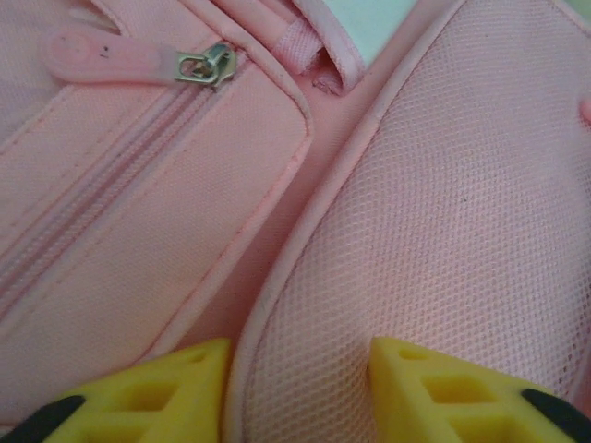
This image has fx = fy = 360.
Question: How far is pixel (x=15, y=218) from me, looking through this camera? In centimetres, please. Round it.
Answer: I'd estimate 8 centimeters.

Question: How far is pixel (x=280, y=412) from me, looking through this camera? In centimetres, please. Round it.
Answer: I'd estimate 7 centimeters.

Question: How far is the student bag at (x=443, y=185) from me, looking through this camera? In centimetres, please. Round it.
Answer: I'd estimate 11 centimeters.

Question: How far is pixel (x=382, y=120) from me, looking through this camera? In centimetres, please. Round it.
Answer: I'd estimate 11 centimeters.

Question: How far is pixel (x=512, y=163) from me, looking through this camera? In centimetres, please. Round it.
Answer: I'd estimate 12 centimeters.

